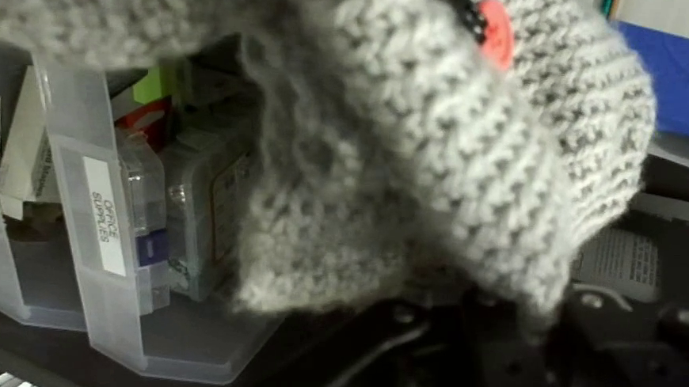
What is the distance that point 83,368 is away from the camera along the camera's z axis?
46.9cm

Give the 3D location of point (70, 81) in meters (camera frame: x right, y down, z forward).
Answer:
(-0.156, -0.064, 0.353)

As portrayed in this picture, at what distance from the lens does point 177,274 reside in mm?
489

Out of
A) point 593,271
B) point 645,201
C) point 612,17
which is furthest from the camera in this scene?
point 645,201

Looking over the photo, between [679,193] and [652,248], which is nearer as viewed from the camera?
[652,248]

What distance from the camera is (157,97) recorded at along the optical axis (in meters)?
0.46

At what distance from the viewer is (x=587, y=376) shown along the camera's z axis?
0.11 meters

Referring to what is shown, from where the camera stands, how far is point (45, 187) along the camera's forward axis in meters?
0.51

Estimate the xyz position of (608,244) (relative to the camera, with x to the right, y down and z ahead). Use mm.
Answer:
(229, 45, 483)

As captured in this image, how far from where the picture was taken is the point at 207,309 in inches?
20.18

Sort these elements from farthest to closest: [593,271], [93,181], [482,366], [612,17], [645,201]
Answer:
[645,201]
[593,271]
[93,181]
[612,17]
[482,366]

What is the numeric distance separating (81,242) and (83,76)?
0.13m

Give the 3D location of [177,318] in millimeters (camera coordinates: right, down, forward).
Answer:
(-138, 104, 496)

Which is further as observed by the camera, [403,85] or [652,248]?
[652,248]

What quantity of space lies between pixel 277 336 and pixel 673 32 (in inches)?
15.24

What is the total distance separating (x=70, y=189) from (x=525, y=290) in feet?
1.16

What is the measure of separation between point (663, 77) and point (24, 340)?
1.629 ft

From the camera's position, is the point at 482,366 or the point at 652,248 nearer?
the point at 482,366

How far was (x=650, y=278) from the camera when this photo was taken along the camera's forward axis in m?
0.45

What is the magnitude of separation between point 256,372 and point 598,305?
0.40 meters

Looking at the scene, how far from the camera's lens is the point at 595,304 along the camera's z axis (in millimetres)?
120

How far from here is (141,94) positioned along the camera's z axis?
44.4 centimetres

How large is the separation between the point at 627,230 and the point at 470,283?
43.3 cm
